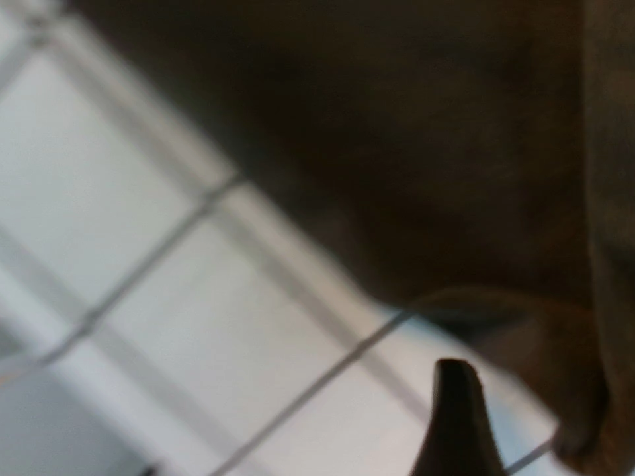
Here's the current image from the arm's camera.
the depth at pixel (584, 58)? Roughly 10.9 centimeters from the viewpoint.
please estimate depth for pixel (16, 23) It's 12.3 centimeters away.
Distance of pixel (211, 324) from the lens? Roughly 13.8 centimeters.
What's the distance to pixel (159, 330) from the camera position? I'd estimate 14.0 centimeters.
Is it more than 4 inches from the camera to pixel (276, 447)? yes
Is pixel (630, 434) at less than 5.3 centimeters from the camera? no
